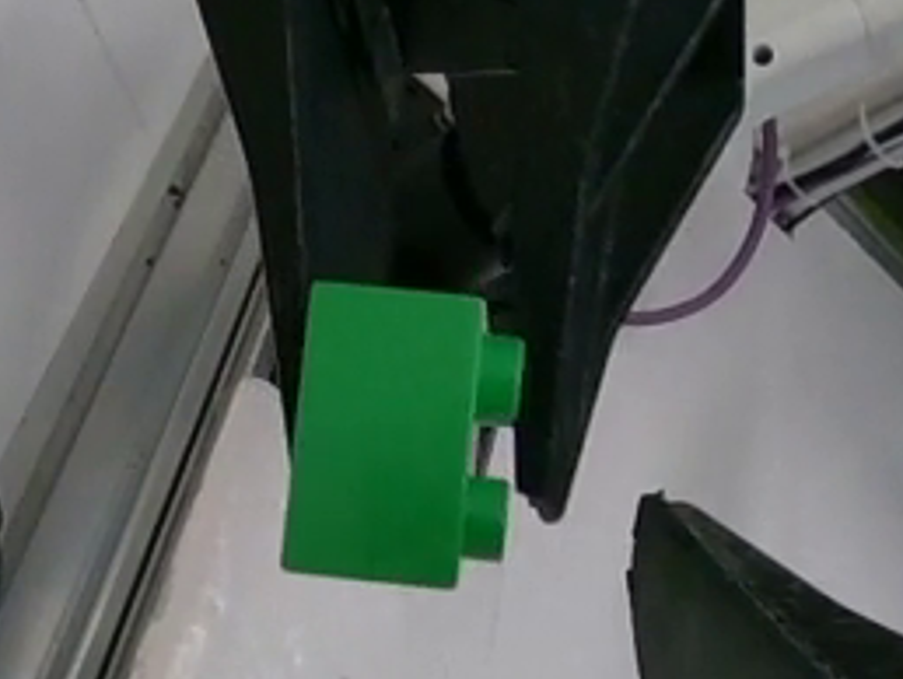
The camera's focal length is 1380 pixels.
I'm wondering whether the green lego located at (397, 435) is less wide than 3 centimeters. yes
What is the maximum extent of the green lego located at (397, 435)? 3.2 centimeters
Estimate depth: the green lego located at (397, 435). 15.1 centimeters
